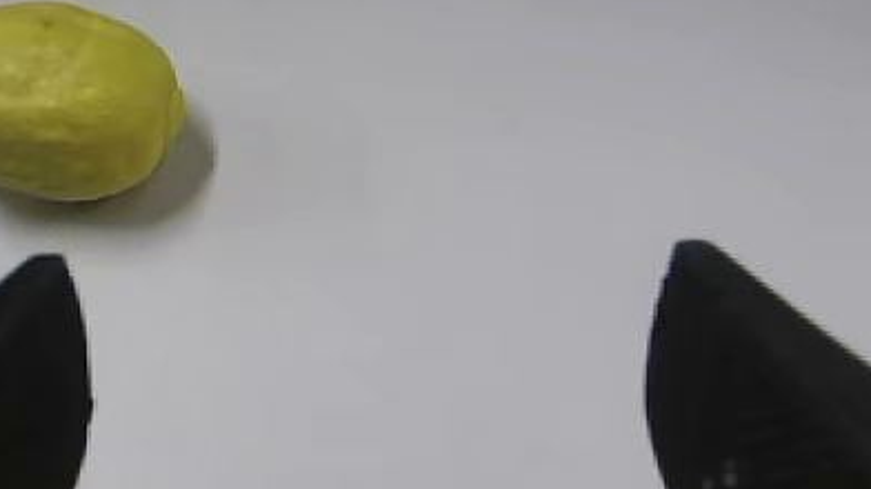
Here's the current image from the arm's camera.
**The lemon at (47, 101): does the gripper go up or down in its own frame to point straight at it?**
down

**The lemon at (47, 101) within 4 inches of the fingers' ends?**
no

